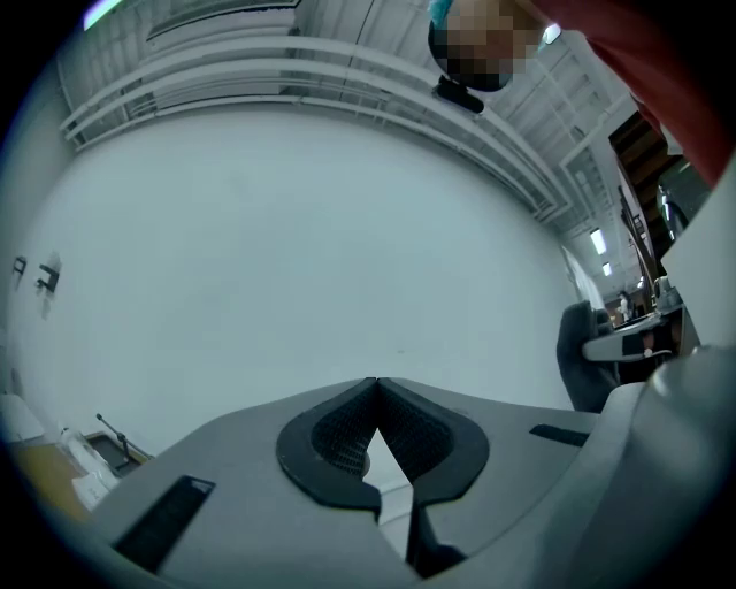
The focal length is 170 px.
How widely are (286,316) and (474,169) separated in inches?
79.78

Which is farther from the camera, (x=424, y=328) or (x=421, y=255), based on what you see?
(x=421, y=255)

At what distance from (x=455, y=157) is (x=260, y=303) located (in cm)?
195.0

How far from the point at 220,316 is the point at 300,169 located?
67.1 centimetres

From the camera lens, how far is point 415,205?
2.561 feet

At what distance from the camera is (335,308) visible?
479mm

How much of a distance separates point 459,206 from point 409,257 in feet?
2.078

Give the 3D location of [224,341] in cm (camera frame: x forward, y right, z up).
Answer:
(34.9, -36.6, -11.9)

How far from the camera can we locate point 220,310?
369 millimetres

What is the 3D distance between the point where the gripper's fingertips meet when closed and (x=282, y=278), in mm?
444

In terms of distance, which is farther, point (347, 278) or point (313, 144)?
point (313, 144)

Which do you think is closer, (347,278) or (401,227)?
(347,278)

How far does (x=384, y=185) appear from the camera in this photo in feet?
2.495

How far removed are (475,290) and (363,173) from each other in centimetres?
76.7

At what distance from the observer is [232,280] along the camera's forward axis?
1.332 feet

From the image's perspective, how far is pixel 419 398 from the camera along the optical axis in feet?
0.264

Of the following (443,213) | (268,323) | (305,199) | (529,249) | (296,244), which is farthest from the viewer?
(529,249)

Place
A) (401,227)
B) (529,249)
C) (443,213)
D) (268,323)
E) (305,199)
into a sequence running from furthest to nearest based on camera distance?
(529,249) > (443,213) > (401,227) > (305,199) > (268,323)

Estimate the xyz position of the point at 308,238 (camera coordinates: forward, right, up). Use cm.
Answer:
(53.1, -20.3, 17.9)

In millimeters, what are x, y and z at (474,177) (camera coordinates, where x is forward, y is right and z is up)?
(1257, 930, 1049)

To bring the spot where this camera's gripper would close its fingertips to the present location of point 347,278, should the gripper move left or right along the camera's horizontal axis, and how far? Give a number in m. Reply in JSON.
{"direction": "left", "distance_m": 0.080}

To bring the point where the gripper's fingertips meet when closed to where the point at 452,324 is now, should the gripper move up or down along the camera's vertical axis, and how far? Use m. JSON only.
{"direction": "down", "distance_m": 0.062}

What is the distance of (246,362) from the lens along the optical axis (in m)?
0.352

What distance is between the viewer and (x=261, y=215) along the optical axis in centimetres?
50.3

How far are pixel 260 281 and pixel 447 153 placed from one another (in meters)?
1.831

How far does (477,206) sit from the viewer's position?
1035 millimetres

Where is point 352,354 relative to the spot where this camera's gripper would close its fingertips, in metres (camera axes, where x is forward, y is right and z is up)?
(0.338, -0.059, -0.111)
